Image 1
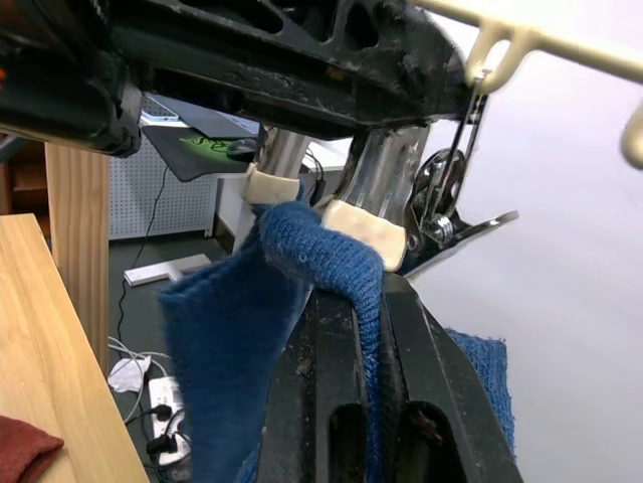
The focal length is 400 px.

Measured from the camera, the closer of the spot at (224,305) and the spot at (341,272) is the spot at (341,272).
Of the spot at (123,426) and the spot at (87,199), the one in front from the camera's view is the spot at (123,426).
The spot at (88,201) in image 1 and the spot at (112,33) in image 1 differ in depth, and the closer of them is the spot at (112,33) in image 1.
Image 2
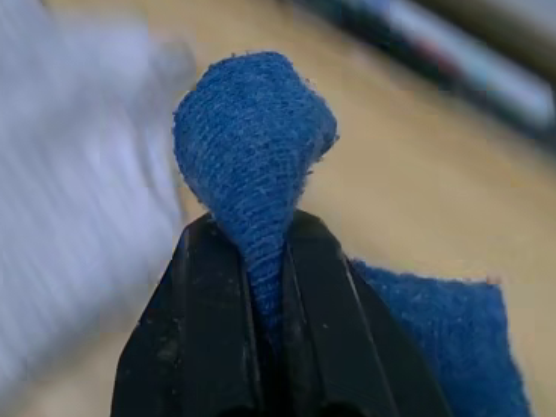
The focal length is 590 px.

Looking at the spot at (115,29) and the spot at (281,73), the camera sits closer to the spot at (281,73).
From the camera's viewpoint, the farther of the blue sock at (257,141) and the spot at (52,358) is the spot at (52,358).
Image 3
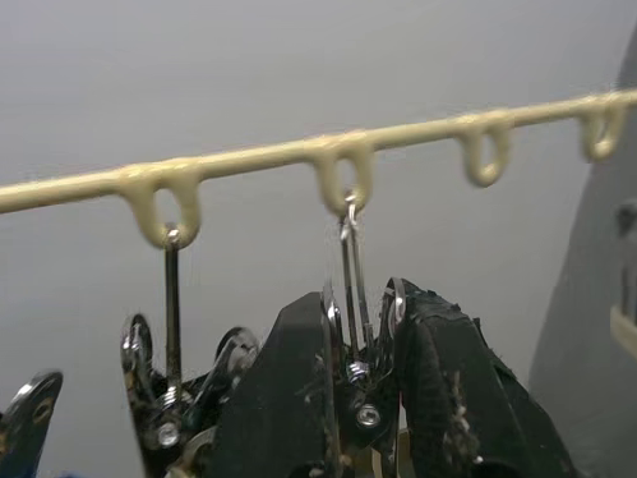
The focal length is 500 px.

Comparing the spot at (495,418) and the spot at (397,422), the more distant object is the spot at (397,422).
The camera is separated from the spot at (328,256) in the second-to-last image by 0.081 meters.
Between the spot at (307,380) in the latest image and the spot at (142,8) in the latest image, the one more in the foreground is the spot at (307,380) in the latest image.
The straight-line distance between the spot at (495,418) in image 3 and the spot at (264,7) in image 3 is 0.662 meters.
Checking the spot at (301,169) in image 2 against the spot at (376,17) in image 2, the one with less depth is the spot at (301,169) in image 2.
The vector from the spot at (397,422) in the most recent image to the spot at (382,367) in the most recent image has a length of 0.011 meters.
